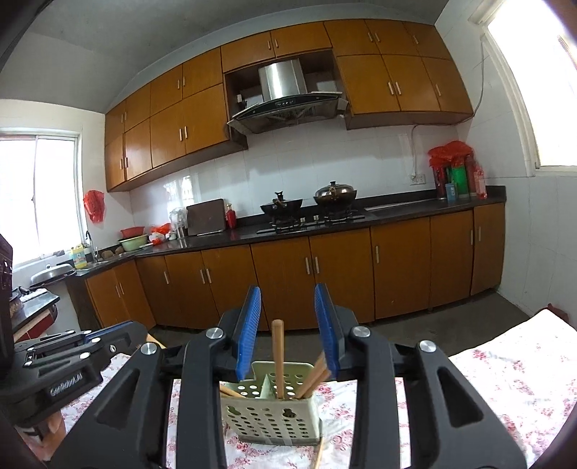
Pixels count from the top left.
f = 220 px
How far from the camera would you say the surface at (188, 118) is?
It's roughly 60.0 inches from the lens.

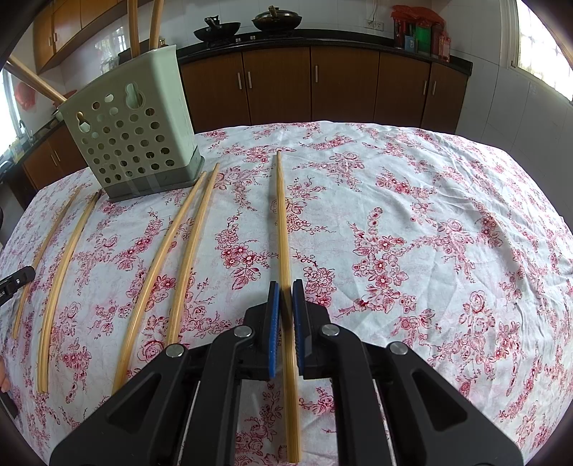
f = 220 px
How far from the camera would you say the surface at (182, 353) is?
It's roughly 2.5 inches from the lens.

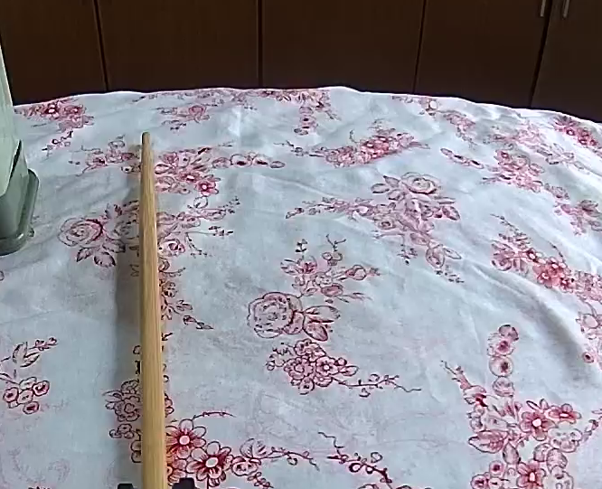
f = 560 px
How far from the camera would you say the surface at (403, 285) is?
It's roughly 7.7 inches from the lens.

